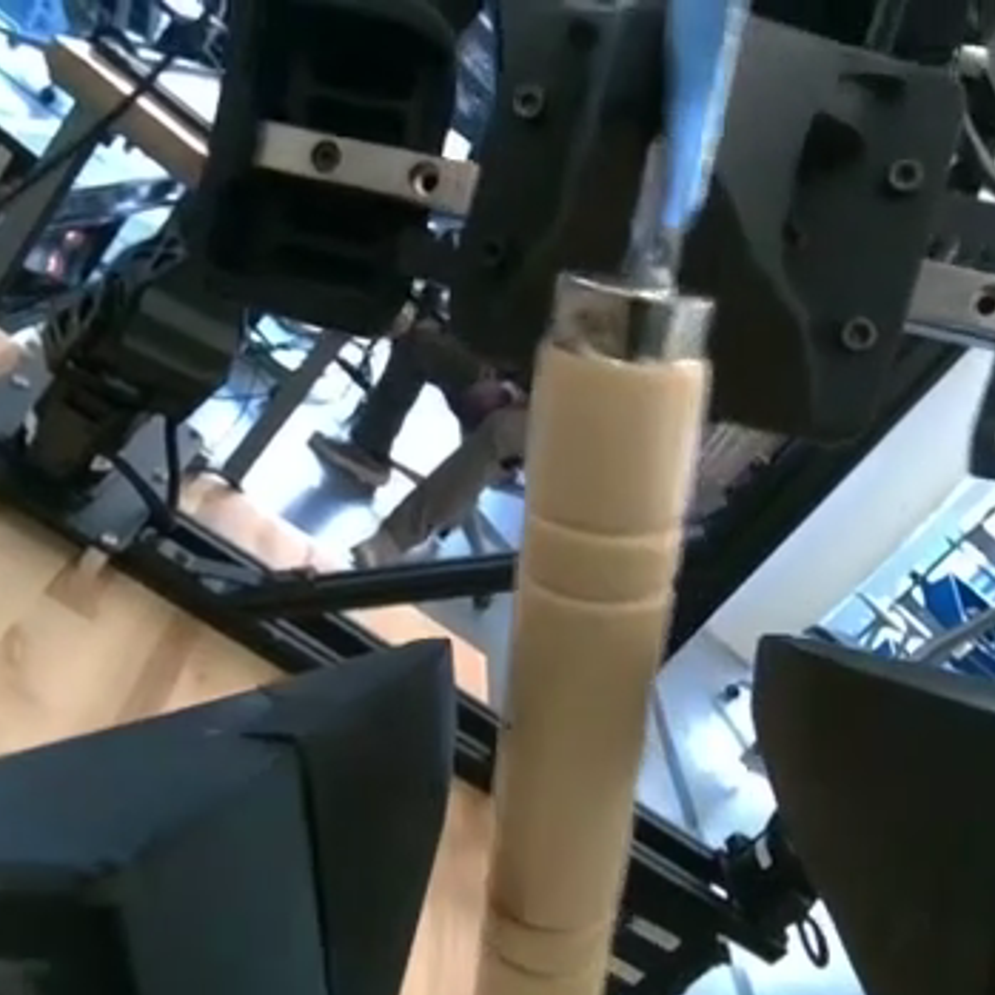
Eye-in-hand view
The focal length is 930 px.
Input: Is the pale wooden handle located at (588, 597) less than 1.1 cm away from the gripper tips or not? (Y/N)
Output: N.
